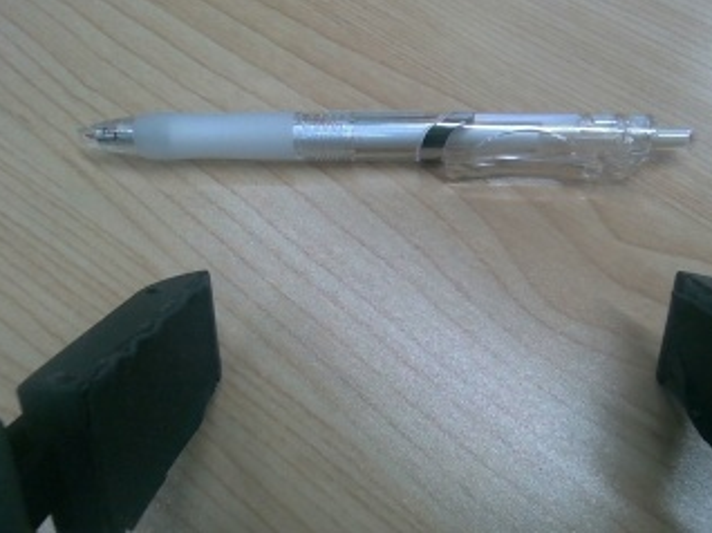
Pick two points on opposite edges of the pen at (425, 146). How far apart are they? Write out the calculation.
Physical size ≈ 14.5 cm
Opposite edges: (92, 146), (684, 146)
Apparent size = 684 − 92 = 592 px
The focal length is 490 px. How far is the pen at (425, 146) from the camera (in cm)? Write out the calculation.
Distance from the camera = focal length × physical size ÷ apparent size = 490 × 14.5 ÷ 592 = 12.0 cm
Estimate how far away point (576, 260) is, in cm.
11.0
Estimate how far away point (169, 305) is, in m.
0.07
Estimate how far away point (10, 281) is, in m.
0.11
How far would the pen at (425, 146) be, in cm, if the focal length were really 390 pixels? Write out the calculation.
Distance from the camera = focal length × physical size ÷ apparent size = 390 × 14.5 ÷ 592 = 9.6 cm
